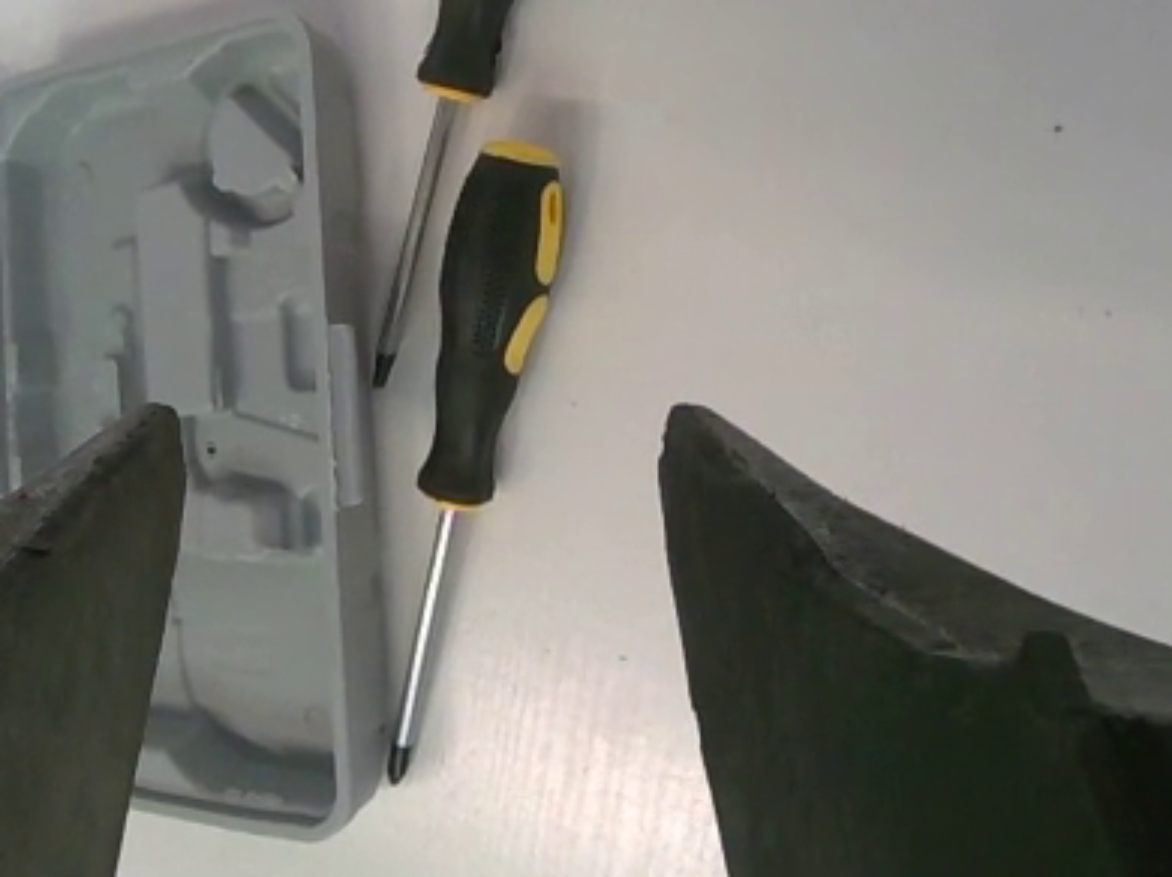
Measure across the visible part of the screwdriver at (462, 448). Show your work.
Real size ≈ 15.6 cm
Edges: (396, 783), (524, 144)
Apparent size = √((524 - 396)² + (783 - 144)²) = 652 px
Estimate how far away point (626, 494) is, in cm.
26.1
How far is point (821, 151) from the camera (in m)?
0.242
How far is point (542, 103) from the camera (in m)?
0.275
